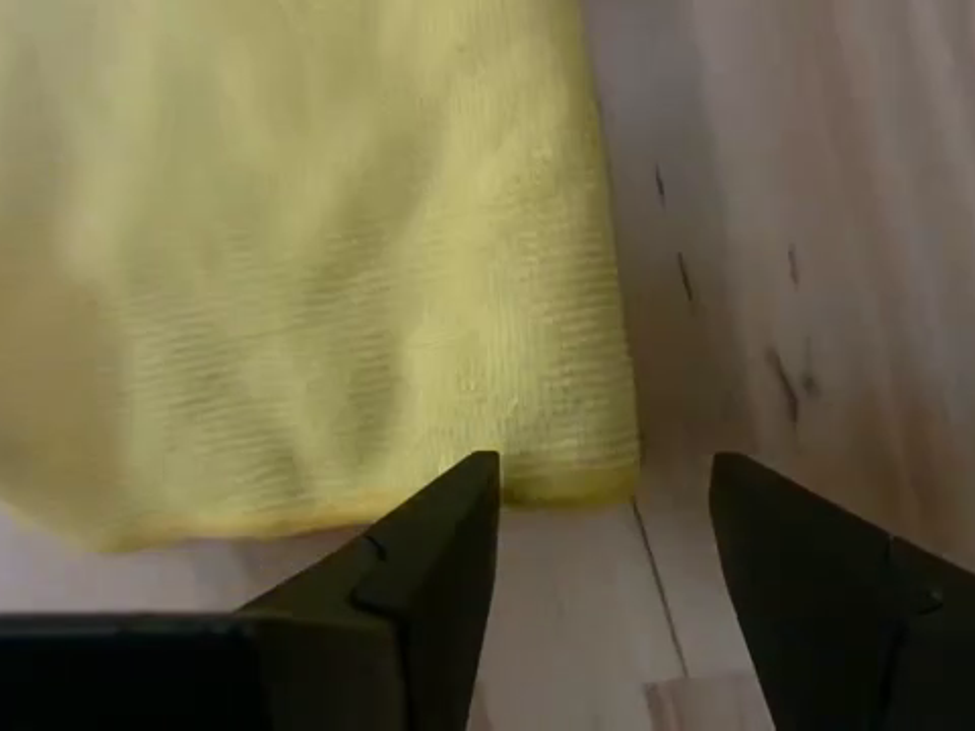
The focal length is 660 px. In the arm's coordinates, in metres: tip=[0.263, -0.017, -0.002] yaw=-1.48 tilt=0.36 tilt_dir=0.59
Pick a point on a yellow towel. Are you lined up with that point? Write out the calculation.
Yellow towel: pixel (261, 295)
Going straight down, the gripper lands at: (619, 482)
Offset right in the picture ≈ -0.069 m
Offset up in the picture ≈ 0.033 m
Picture right, in the arm's axes = (cos(yaw), sin(yaw)) = (cos(-1.48), sin(-1.48)) = (0.091, -0.996)
Picture up, in the arm's axes = (-sin(yaw), cos(yaw)) = (0.996, 0.091)
Move = offset right · picture right + offset up · picture up = -0.069 · (0.091, -0.996) + 0.033 · (0.996, 0.091) = (0.027, 0.072) m
Goal = tip + move = (0.263, -0.017) + (0.027, 0.072) = (0.290, 0.055) m
Distance to move = √(0.027² + 0.072²) = 0.077 m
Lined up (within 0.02 m)? 0.077 ≥ 0.02, so no
